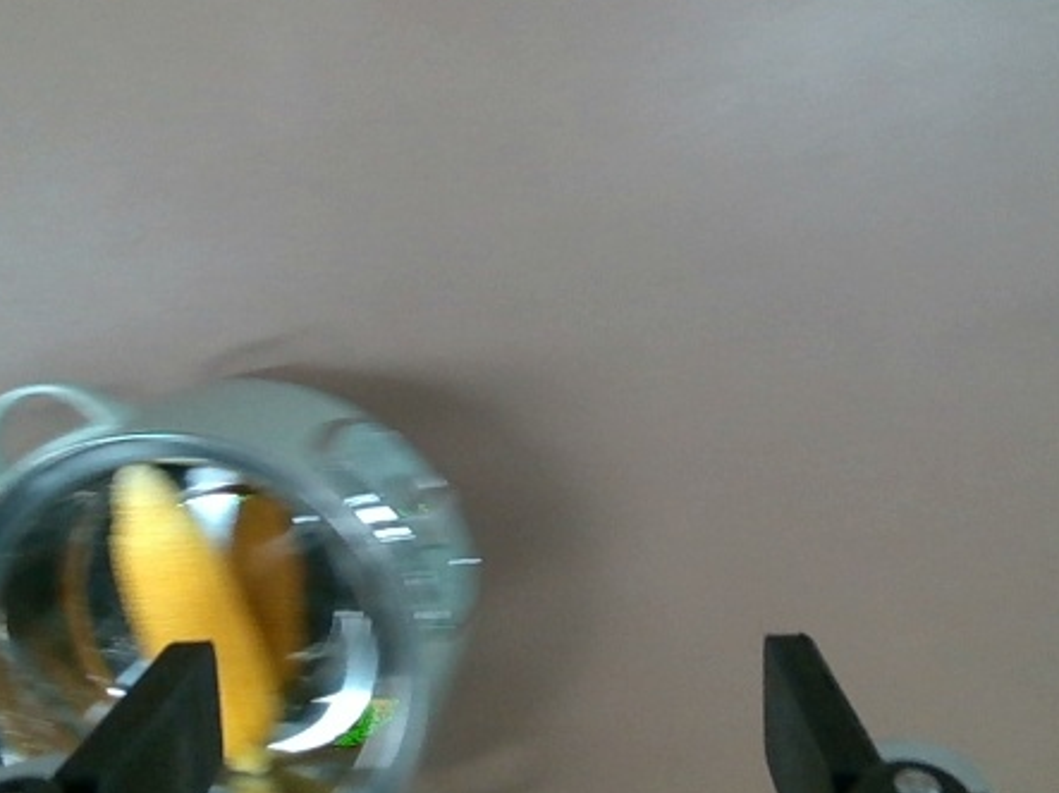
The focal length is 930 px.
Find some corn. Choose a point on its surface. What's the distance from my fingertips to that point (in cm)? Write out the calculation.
Where the fingertips would meet: at (497, 648), depth ≈ 16.4 cm
Corn: at (178, 584), depth ≈ 43.0 cm
Forward = object depth − fingertip depth = 43.0 − 16.4 = 26.6 cm
Right of the fingertips ≈ -16.7 cm
Down from the fingertips ≈ 6.8 cm
Distance = √(forward² + right² + down²) = √(26.6² + (-16.7)² + 6.8²) = 32.1 cm
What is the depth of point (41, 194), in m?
0.553
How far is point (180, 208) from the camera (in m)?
0.548
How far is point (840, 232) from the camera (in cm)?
52.4
